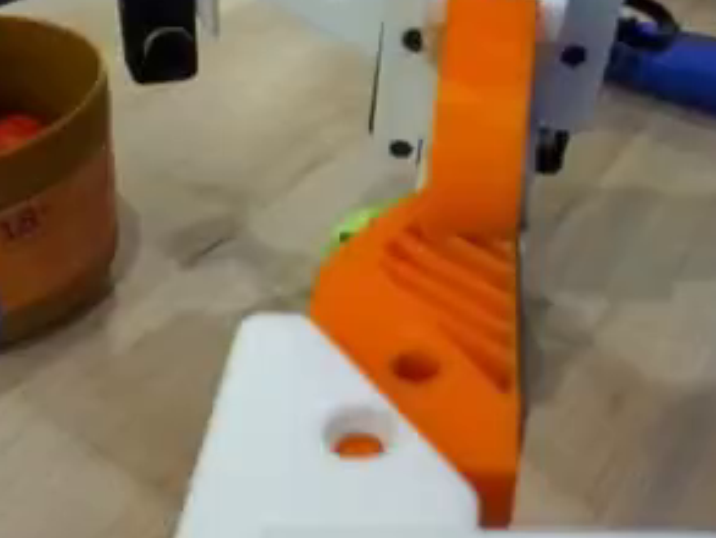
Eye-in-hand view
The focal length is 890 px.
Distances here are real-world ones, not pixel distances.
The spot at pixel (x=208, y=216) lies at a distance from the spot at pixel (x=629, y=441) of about 245 millimetres.
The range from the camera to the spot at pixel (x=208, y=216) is 480 millimetres.
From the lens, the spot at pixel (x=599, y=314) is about 416 millimetres away.
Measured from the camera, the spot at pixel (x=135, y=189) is 499 millimetres away.
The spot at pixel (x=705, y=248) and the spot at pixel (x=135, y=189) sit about 307 millimetres from each other.
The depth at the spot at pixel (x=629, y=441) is 358 millimetres.
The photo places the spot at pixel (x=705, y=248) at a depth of 452 millimetres.
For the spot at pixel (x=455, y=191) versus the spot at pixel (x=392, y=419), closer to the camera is the spot at pixel (x=392, y=419).
